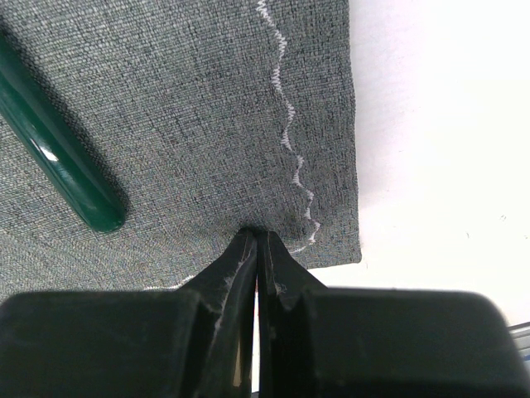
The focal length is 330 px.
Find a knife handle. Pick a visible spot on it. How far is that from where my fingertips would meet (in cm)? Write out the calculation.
Where the fingertips would meet: pixel (257, 237), depth: about 14.9 cm
Knife handle: pixel (58, 149), depth: about 10.2 cm
Ahead = object depth - fingertip depth = 10.2 - 14.9 = -4.7 cm
Right of the fingertips: about -6.2 cm
Down from the fingertips: about -3.4 cm
Distance = sqrt(ahead^2 + right^2 + down^2) = sqrt((-4.7)^2 + (-6.2)^2 + (-3.4)^2) = 8.5 cm
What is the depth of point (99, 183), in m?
0.114
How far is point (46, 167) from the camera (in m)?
0.104
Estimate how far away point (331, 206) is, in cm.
14.2
